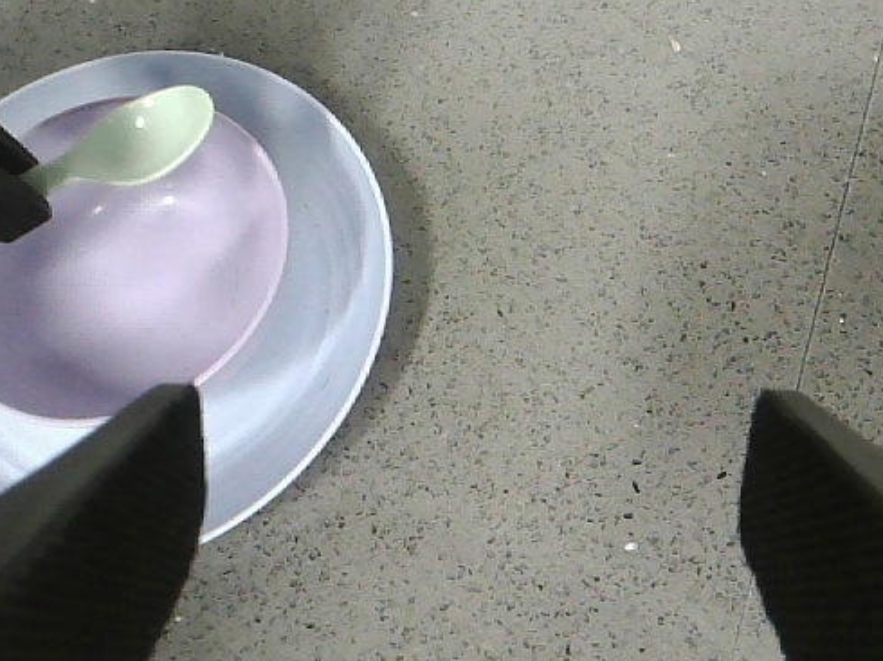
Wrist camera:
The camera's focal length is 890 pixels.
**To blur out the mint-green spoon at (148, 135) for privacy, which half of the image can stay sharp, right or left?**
Right.

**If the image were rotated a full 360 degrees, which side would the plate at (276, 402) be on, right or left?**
Left.

